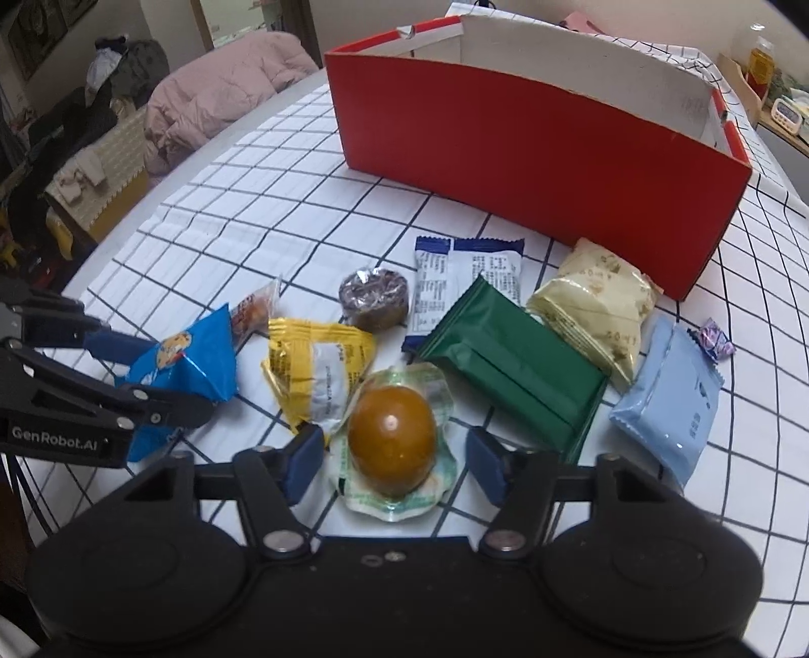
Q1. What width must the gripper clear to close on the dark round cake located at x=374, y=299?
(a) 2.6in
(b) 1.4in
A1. b

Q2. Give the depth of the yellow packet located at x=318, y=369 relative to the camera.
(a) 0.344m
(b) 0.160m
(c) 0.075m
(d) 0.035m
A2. b

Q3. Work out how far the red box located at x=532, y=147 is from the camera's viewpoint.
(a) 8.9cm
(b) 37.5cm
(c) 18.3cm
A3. c

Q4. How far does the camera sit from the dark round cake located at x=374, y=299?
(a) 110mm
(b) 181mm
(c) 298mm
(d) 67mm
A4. b

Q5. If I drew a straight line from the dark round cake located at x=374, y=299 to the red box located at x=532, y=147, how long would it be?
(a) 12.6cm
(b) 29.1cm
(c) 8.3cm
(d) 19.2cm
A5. a

